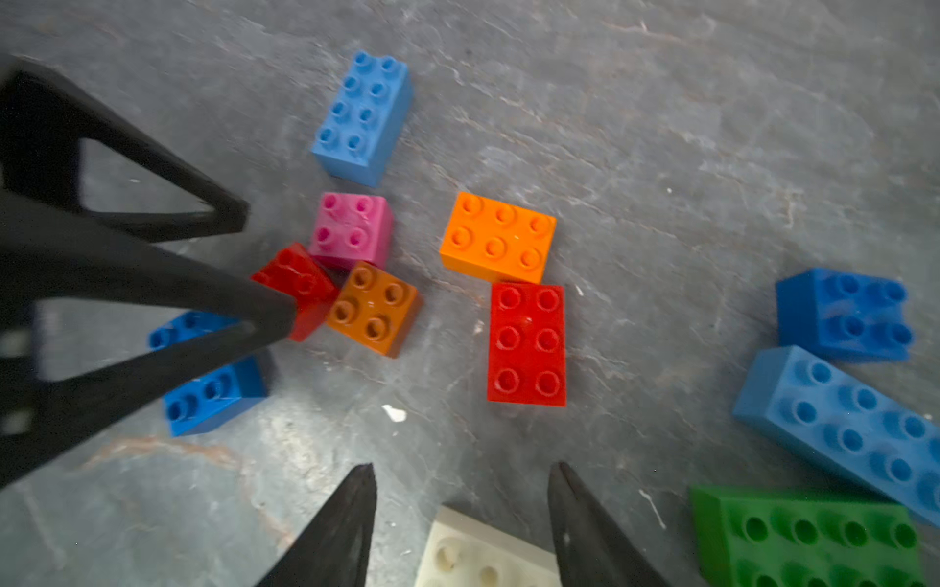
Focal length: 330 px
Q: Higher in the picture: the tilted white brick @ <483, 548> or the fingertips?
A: the fingertips
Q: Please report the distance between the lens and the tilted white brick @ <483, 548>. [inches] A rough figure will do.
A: 5
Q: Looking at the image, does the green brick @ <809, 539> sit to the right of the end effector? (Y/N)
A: Y
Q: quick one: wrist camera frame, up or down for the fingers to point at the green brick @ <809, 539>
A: down
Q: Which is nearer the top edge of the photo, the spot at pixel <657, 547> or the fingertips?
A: the fingertips
